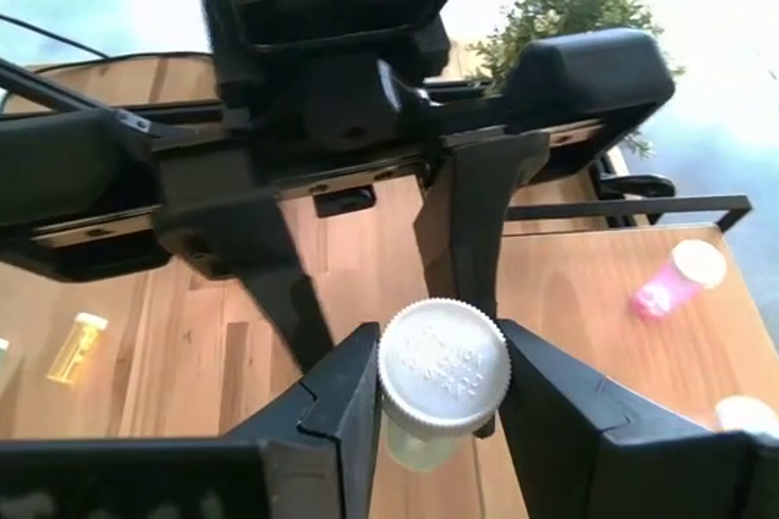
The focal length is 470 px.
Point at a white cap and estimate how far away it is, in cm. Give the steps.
Position in the image: (443, 358)
Endpoints: (436, 299), (451, 435)
Apparent size = sqrt((451 - 436)^2 + (435 - 299)^2) = 137 px
Physical size ≈ 2.7 cm
Distance from the camera = focal length * physical size / apparent size = 470 * 2.7 / 137 = 9.3 cm
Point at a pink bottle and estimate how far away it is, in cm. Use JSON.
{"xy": [694, 271], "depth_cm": 25.0}
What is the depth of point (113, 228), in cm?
13.0
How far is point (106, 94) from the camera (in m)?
0.61
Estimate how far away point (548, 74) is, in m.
0.13
